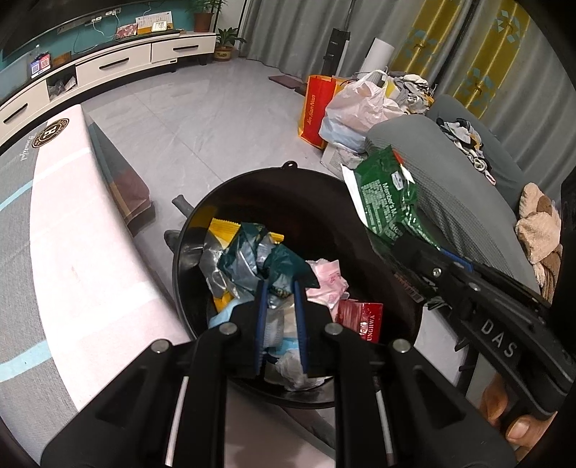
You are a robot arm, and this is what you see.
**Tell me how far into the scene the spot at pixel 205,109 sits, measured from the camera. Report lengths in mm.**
1058 mm

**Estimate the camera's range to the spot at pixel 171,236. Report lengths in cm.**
34.0 cm

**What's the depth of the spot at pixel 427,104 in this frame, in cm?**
78.1 cm

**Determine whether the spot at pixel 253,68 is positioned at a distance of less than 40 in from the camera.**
No

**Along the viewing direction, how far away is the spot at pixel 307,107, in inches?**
37.0 in

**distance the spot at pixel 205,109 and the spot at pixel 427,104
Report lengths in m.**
1.184 m

